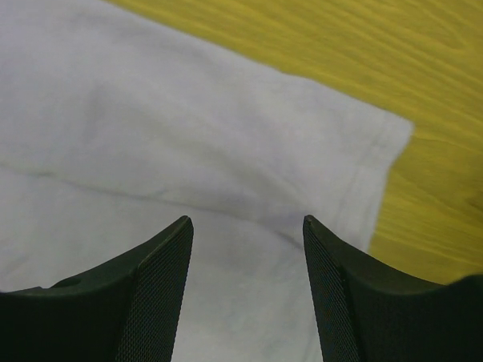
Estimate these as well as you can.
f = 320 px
| the cloth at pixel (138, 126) L/R of the fingertips | Left. |
| TCP to the cloth along tool axis | 66 millimeters. |
